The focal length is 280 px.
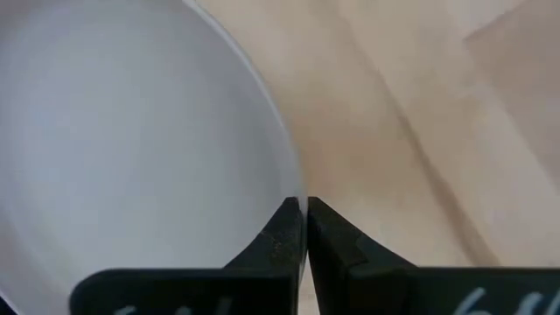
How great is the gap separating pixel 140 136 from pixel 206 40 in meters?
0.059

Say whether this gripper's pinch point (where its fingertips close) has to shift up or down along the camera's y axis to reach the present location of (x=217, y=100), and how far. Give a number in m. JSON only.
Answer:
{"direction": "up", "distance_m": 0.045}

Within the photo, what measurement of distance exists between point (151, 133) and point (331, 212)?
0.099 metres

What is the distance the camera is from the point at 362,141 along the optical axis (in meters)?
0.184

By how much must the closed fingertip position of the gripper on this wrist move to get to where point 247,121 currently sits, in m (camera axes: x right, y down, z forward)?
(-0.025, -0.035, 0.018)

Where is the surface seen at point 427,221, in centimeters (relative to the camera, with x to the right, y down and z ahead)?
(9.1, 3.8, 17.5)

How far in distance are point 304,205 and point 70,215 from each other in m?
0.145

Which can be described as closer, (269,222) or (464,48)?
(269,222)

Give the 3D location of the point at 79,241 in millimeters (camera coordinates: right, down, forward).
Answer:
(-117, 48, 165)

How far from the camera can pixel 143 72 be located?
13.5 cm

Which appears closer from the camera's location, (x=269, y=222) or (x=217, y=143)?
(x=269, y=222)

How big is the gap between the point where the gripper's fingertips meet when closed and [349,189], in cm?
8.7

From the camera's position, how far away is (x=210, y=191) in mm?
138

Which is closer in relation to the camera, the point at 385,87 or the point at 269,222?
the point at 269,222

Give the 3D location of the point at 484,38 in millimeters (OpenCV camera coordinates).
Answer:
(115, -68, 158)

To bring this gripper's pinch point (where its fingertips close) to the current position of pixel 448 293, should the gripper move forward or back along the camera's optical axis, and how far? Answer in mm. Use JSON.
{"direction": "back", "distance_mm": 73}

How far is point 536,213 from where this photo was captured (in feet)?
0.513

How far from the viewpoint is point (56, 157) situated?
156mm

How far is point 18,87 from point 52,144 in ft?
0.109

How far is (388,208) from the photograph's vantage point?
182 mm

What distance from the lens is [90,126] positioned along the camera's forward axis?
148 mm

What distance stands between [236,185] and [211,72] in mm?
53

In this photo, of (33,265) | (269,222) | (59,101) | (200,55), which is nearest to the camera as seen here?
(269,222)

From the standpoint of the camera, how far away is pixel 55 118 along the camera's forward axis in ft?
0.495

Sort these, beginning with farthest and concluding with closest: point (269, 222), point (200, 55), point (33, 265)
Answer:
point (33, 265), point (200, 55), point (269, 222)

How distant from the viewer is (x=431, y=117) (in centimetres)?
17.0

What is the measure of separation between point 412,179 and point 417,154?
0.016 m
